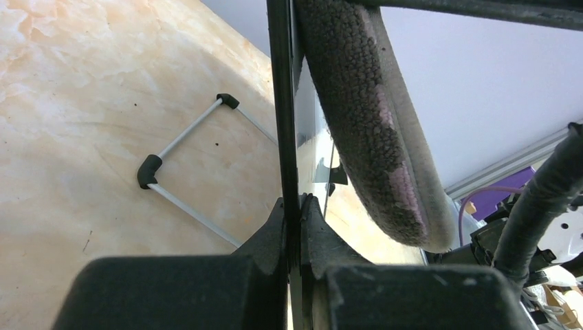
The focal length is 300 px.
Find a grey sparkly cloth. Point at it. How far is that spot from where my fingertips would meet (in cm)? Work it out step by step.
Where the fingertips would meet: at (296, 203), depth ≈ 14.9 cm
Grey sparkly cloth: at (367, 106), depth ≈ 8.4 cm
Ahead = object depth − fingertip depth = 8.4 − 14.9 = -6.5 cm
Right of the fingertips ≈ 2.0 cm
Down from the fingertips ≈ -3.6 cm
Straight-line distance = √(ahead² + right² + down²) = √((-6.5)² + 2.0² + (-3.6)²) = 7.7 cm
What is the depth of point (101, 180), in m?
0.182
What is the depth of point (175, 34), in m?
0.323
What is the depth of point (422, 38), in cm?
52.2
